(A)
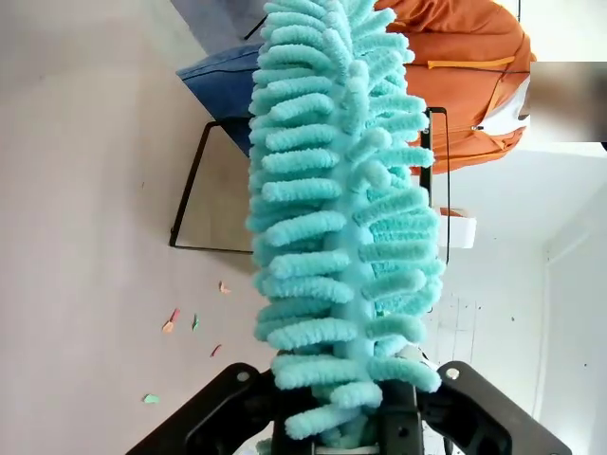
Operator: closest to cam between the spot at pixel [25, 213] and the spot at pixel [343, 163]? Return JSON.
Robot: {"value": "spot at pixel [343, 163]"}
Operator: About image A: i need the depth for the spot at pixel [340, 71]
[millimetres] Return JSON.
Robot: {"value_mm": 117}
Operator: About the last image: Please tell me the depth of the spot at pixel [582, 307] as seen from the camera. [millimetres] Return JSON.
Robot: {"value_mm": 2125}
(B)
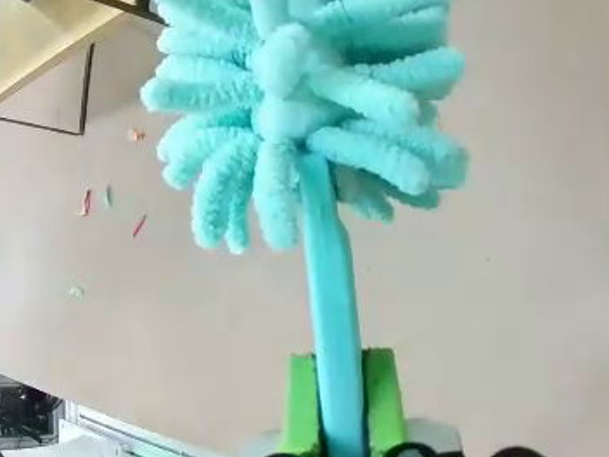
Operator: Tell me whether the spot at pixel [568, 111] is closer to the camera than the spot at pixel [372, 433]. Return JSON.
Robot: {"value": false}
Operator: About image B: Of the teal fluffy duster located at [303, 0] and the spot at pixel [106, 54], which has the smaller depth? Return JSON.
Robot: {"value": "teal fluffy duster located at [303, 0]"}
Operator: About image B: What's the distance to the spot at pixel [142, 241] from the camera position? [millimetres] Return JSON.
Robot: {"value_mm": 694}
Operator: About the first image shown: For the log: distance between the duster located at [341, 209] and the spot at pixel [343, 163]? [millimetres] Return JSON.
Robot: {"value_mm": 15}
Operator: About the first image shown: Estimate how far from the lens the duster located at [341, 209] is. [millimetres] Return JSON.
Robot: {"value_mm": 108}
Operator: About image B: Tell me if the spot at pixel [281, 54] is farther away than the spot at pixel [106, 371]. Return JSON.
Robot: {"value": false}
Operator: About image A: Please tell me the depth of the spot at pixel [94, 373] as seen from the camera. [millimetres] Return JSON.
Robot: {"value_mm": 334}
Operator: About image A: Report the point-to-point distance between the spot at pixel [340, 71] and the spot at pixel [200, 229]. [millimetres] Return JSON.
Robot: {"value_mm": 477}
